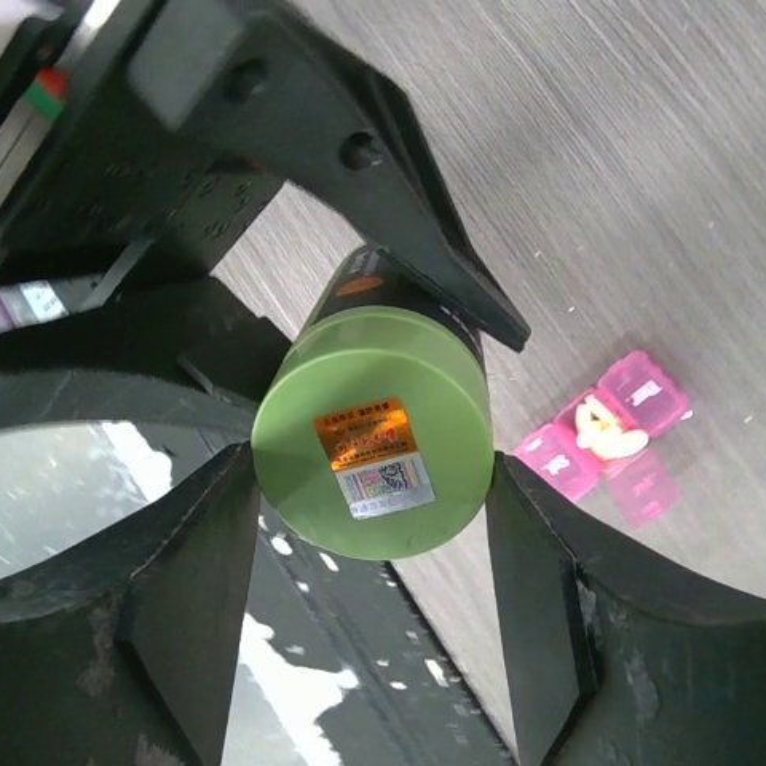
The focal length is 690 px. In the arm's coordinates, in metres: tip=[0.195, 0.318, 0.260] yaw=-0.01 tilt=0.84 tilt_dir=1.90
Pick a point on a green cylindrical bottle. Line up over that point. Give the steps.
Green cylindrical bottle: pixel (372, 426)
Spot straight below the gripper: (369, 463)
Offset right in the image: about 0.005 m
Offset up in the image: about 0.010 m
Image right, in the arm's axes = (cos(yaw), sin(yaw)) = (cos(-0.01), sin(-0.01)) = (1.000, -0.010)
Image up, in the arm's axes = (-sin(yaw), cos(yaw)) = (0.010, 1.000)
Move = offset right * image right + offset up * image up = 0.005 * (1.000, -0.010) + 0.010 * (0.010, 1.000) = (0.005, 0.010) m
Goal = tip + move = (0.195, 0.318) + (0.005, 0.010) = (0.200, 0.328) m
Length of the move = sqrt(0.005^2 + 0.010^2) = 0.011 m
Lined up before the move (within 0.02 m)? 0.011 < 0.02, so yes
